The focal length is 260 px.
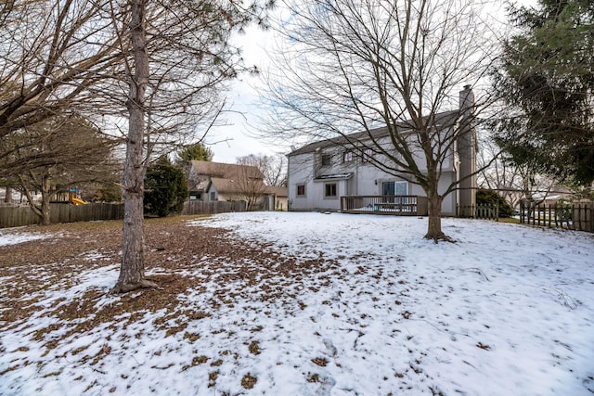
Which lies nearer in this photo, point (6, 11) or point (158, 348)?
point (158, 348)

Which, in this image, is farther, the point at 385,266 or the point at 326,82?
the point at 326,82

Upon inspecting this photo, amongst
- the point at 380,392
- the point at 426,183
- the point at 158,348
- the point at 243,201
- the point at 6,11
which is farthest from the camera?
the point at 243,201

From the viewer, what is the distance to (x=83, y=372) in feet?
8.04

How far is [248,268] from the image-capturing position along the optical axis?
17.8 feet

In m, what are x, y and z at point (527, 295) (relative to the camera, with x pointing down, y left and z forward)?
(1.47, -3.47, 3.85)

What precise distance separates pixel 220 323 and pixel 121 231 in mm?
10321

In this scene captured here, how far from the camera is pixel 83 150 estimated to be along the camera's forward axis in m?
5.56

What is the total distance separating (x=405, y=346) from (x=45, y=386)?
3469 millimetres

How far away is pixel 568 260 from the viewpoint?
547 cm

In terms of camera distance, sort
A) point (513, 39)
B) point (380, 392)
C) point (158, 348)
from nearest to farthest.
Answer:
1. point (380, 392)
2. point (158, 348)
3. point (513, 39)

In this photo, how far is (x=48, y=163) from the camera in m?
5.45

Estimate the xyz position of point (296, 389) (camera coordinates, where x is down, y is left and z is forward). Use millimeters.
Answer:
(1674, 4, 2238)

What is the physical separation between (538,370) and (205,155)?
40460mm

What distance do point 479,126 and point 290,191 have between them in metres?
17.3

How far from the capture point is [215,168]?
35781 mm

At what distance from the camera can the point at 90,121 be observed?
4.81m

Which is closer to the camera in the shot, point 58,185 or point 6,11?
point 6,11

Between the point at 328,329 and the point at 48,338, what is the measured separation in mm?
3278

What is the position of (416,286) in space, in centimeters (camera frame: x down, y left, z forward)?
(150, -202, 434)

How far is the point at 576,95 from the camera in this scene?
275 inches

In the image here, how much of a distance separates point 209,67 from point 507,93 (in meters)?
6.77

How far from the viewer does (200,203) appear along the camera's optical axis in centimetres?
2262
